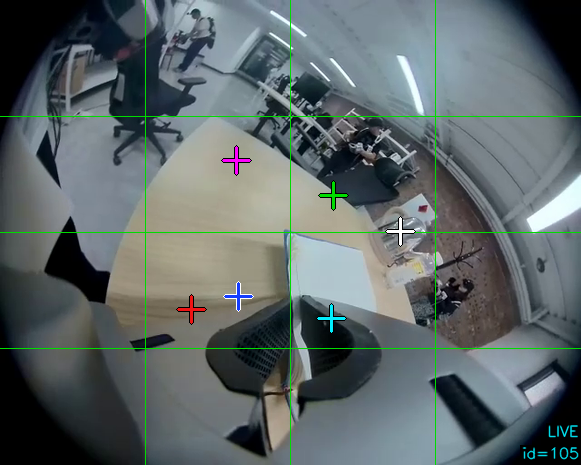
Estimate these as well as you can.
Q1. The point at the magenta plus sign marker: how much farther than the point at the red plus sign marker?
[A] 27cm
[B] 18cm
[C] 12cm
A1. [C] 12cm

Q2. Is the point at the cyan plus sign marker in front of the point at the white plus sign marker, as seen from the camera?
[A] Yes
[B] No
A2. [A] Yes

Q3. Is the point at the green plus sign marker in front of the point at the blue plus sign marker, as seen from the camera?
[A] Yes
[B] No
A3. [B] No

